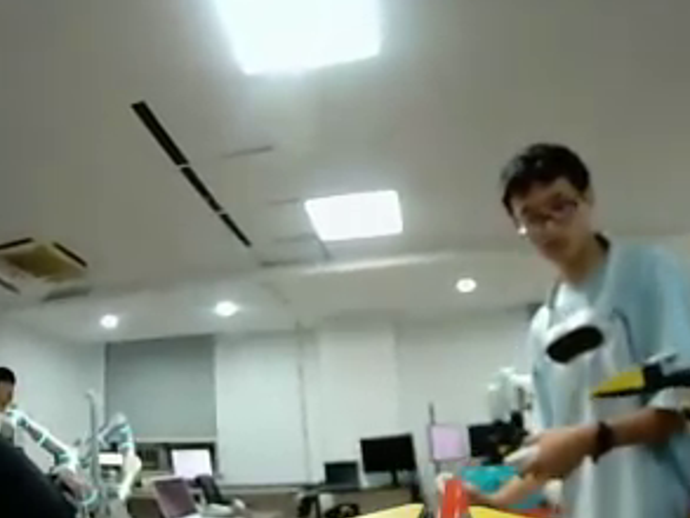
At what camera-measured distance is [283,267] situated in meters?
4.05

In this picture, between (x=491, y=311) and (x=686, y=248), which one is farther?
(x=491, y=311)

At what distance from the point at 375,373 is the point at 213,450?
1949 millimetres

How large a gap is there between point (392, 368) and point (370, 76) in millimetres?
3071

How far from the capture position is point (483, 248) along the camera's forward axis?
3889 millimetres

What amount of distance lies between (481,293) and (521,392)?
8.629ft

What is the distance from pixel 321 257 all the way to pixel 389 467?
1.97 metres

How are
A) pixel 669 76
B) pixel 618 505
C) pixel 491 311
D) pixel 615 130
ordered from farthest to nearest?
pixel 491 311
pixel 615 130
pixel 669 76
pixel 618 505

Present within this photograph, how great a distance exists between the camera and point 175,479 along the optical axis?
2.28 m

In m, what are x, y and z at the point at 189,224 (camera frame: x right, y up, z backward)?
(-1.076, 0.241, -3.321)

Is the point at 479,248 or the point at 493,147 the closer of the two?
the point at 493,147

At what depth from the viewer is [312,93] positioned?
2.23 metres

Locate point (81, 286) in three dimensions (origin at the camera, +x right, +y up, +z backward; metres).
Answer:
(-2.417, -0.196, -4.079)

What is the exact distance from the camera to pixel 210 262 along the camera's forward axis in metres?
3.92

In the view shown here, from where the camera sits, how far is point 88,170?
101.83 inches

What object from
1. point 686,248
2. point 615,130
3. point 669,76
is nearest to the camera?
point 669,76

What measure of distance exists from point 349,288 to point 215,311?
1.37 metres

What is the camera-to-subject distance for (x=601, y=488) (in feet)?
2.45

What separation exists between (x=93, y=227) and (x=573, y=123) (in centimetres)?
312.1

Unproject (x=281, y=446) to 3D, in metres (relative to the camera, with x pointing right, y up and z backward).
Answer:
(-0.676, -1.798, -4.629)

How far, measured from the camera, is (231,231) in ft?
11.43

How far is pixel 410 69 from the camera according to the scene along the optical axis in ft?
6.91

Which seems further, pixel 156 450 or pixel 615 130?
pixel 156 450
